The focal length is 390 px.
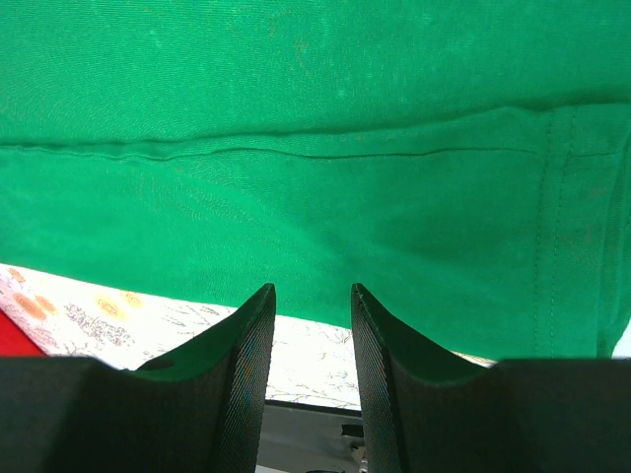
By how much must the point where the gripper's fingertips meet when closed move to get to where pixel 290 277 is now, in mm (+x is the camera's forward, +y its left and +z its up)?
(61, 12, -1)

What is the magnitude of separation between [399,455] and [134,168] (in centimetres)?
19.0

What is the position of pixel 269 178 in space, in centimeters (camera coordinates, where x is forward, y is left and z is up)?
(17.4, 2.1, 2.8)

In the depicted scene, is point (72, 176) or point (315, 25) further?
point (72, 176)

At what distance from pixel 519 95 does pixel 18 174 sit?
0.287 m

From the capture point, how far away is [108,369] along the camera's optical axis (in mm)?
37

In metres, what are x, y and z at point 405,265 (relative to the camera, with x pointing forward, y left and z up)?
(0.174, -0.040, -0.011)

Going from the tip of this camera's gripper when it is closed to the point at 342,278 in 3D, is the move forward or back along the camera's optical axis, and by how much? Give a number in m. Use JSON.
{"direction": "forward", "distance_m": 0.046}

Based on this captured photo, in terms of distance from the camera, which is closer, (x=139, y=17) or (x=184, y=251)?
(x=139, y=17)

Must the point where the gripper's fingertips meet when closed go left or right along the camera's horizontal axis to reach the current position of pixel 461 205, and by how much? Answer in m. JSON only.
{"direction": "right", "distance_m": 0.057}

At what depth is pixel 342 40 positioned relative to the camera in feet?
0.419

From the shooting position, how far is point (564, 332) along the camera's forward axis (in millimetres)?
161

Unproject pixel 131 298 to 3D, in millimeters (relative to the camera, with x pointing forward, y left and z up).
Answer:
(301, 144, -45)

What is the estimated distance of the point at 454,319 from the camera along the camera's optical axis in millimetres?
179

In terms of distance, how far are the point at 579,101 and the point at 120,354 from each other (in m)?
0.415

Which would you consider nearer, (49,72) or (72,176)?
(49,72)

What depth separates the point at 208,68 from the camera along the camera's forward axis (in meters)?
0.152

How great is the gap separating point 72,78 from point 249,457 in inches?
7.35

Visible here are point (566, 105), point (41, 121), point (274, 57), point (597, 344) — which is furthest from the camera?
point (41, 121)

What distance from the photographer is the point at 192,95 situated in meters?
0.163

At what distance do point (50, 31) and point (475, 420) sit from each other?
0.218 m

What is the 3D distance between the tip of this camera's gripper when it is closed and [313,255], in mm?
46

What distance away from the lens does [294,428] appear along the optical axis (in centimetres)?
33.2

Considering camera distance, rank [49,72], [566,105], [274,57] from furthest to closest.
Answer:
[49,72] > [274,57] > [566,105]

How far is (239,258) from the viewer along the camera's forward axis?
0.216 m

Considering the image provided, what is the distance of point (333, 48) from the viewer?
0.130 meters

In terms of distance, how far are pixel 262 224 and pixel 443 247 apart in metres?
0.087
